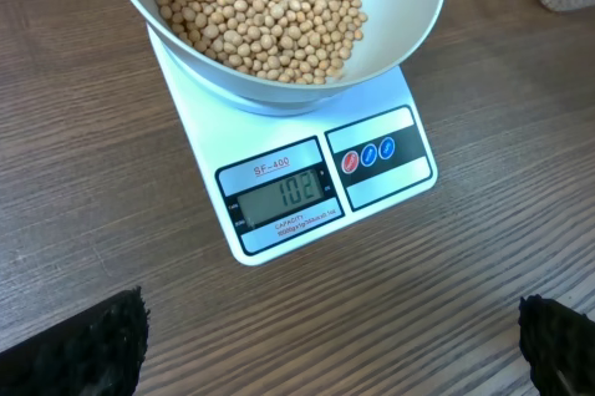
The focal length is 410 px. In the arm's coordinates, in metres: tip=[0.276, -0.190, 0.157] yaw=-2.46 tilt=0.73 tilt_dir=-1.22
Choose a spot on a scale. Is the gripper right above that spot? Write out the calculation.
Scale: at (310, 165)
Spot straight below the gripper: (265, 282)
Error right in the image ≈ 0.022 m
Error up in the image ≈ 0.073 m
Image right, in the arm's axes = (cos(yaw), sin(yaw)) = (cos(-2.46), sin(-2.46)) = (-0.777, -0.630)
Image up, in the arm's axes = (-sin(yaw), cos(yaw)) = (0.630, -0.777)
Move = error right × image right + error up × image up = 0.022 × (-0.777, -0.630) + 0.073 × (0.630, -0.777) = (0.029, -0.071) m
Target = tip + move = (0.276, -0.190) + (0.029, -0.071) = (0.305, -0.261) m
Distance to move = √(0.029² + (-0.071)²) = 0.077 m
Lined up (within 0.02 m)? 0.077 ≥ 0.02, so no
